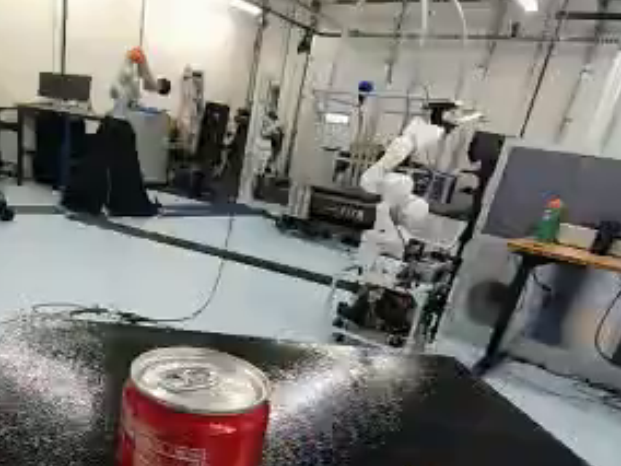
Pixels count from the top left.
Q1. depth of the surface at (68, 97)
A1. 6451 mm.

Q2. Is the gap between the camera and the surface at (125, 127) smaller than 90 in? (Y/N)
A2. N.

